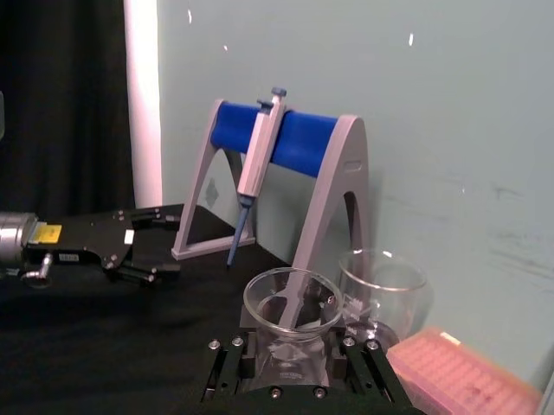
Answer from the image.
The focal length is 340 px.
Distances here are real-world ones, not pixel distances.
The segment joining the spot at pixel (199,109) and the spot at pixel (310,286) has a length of 30 in.
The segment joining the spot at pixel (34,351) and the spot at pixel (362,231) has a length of 15 in.
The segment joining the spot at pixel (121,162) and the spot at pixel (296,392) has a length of 41 in.
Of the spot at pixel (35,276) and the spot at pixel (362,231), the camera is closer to the spot at pixel (35,276).
